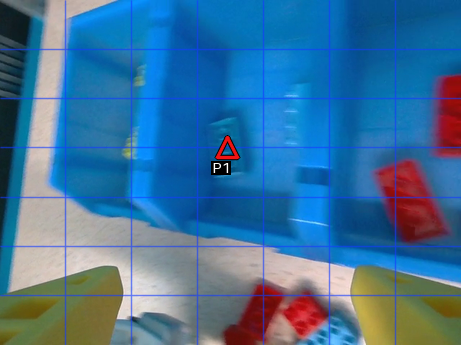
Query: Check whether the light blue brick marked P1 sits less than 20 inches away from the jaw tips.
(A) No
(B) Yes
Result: B
